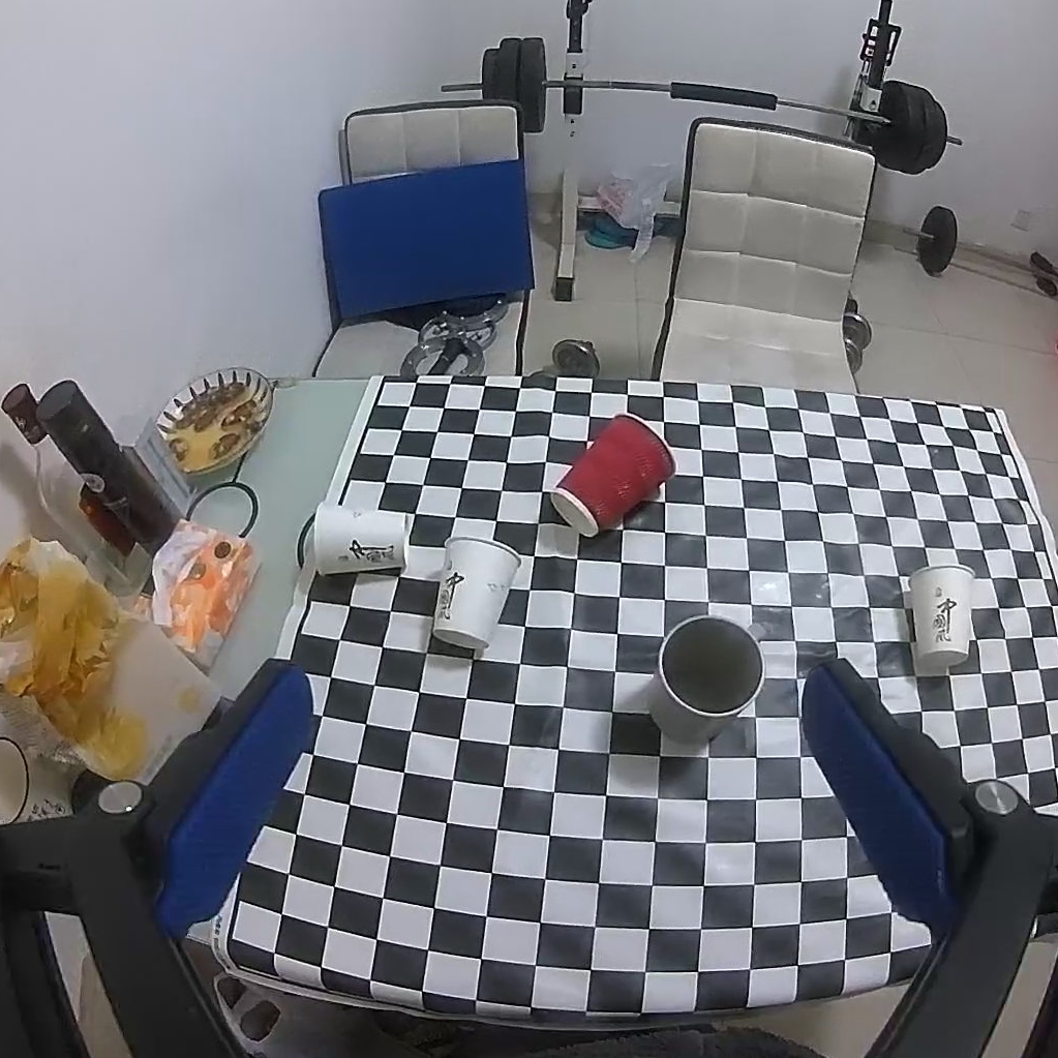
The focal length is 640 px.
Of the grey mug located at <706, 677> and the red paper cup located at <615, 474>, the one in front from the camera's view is the grey mug.
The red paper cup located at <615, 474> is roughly 7.9 centimeters across.
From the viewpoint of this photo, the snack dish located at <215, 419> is 75.0 centimeters away.
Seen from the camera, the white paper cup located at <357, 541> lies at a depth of 59.1 centimeters.
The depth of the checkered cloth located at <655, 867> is 45.7 centimeters.
